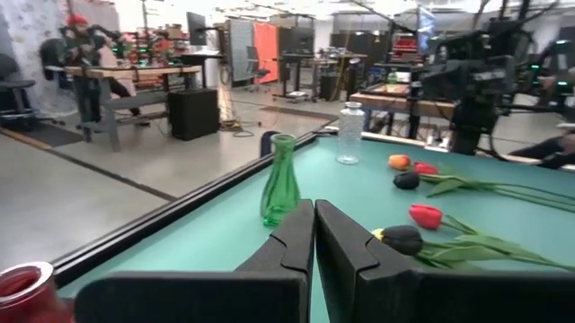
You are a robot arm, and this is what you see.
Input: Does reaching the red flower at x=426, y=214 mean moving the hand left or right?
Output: Right
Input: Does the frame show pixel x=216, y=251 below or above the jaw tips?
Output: Below
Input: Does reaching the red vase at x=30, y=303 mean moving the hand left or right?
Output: Left
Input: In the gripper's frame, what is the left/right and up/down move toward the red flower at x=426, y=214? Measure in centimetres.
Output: Right by 18.6 centimetres / down by 15.6 centimetres
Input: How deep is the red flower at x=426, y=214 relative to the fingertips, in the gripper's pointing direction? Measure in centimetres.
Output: 27.2 centimetres
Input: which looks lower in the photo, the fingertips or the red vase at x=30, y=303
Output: The red vase at x=30, y=303
